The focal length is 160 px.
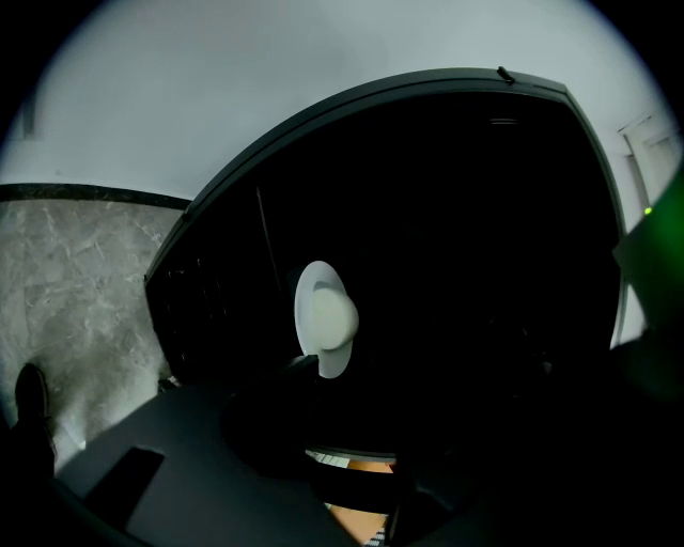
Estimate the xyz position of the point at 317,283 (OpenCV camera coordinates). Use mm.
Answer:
(-33, 11, 202)

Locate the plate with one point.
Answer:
[305, 315]

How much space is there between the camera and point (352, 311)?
0.193m

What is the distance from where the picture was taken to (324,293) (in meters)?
0.190

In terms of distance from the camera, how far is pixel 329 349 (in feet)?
0.602

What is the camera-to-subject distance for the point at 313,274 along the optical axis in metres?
0.197

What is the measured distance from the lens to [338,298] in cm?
19.1

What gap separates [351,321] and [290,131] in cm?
20.3

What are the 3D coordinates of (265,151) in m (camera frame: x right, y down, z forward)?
(-0.072, -0.115, 0.119)

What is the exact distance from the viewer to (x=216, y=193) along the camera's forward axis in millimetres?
145

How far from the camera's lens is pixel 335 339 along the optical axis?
0.589ft

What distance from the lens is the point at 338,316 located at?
184 millimetres
